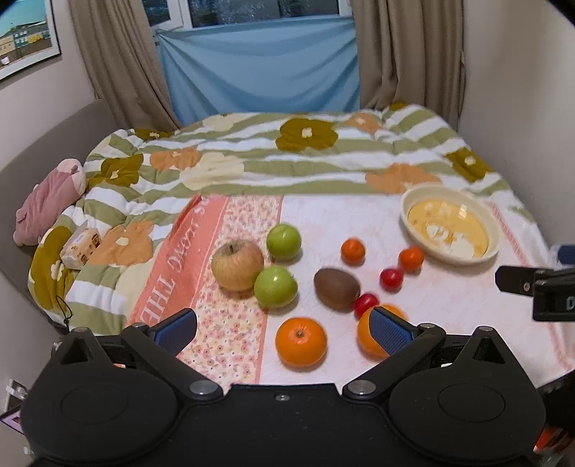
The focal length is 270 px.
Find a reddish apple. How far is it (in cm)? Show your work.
Position in the image: (237, 265)
Edges: (210, 267), (263, 267)
Size in pixels = 263 − 210 = 53 px
Actual size ≈ 7.1 cm
Depth = focal length × actual size / size in pixels = 270 × 7.1 / 53 = 36.2 cm
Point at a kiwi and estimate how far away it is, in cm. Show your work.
Position in the image: (336, 289)
Edges: (313, 278), (357, 299)
Size in pixels = √((357 − 313)² + (299 − 278)²) = 49 px
Actual size ≈ 6.3 cm
Depth = focal length × actual size / size in pixels = 270 × 6.3 / 49 = 34.7 cm
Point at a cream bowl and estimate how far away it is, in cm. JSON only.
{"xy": [492, 233], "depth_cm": 37.3}
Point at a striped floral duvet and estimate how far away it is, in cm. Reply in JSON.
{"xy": [287, 158], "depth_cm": 96.2}
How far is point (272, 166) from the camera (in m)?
0.930
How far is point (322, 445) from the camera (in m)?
0.043
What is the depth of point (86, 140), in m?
1.042
